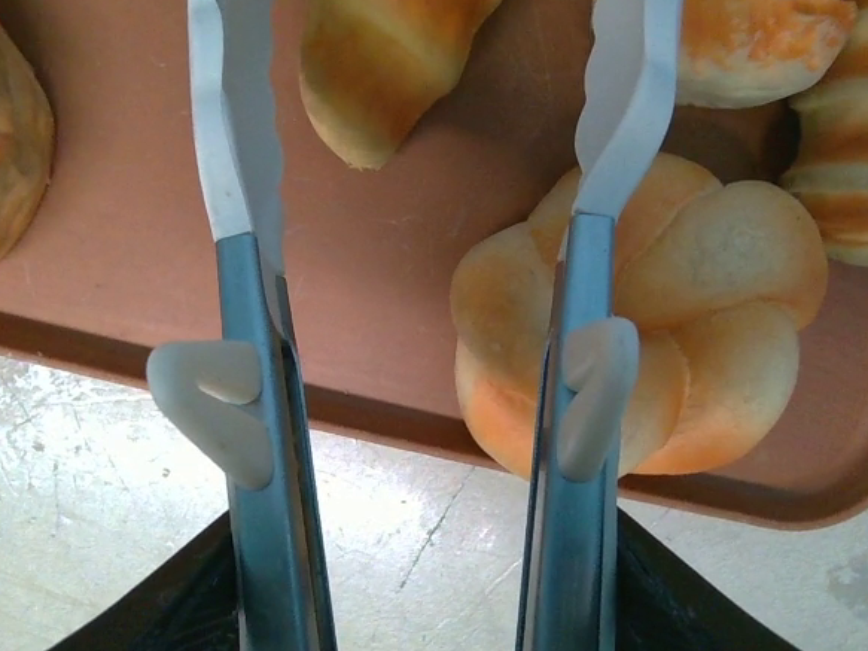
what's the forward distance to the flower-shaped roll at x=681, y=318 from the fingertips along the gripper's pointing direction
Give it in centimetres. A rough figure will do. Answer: 6 centimetres from the fingertips.
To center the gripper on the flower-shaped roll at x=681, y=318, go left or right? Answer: Should be right.
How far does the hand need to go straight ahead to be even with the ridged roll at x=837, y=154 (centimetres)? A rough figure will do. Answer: 8 centimetres forward.
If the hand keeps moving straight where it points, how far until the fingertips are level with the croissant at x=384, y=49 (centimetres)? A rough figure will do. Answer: About 8 centimetres.
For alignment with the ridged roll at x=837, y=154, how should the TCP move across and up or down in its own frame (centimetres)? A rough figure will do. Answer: Move 10 centimetres right and 4 centimetres up.
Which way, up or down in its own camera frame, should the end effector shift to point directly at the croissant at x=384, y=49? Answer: Up, toward the croissant at x=384, y=49.
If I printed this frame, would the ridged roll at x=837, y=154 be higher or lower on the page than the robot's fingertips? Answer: The ridged roll at x=837, y=154 is higher in the frame.
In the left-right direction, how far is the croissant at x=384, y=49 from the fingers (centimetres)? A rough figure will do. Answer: 1 centimetre left or so.
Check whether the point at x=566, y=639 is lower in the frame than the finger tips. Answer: Yes.
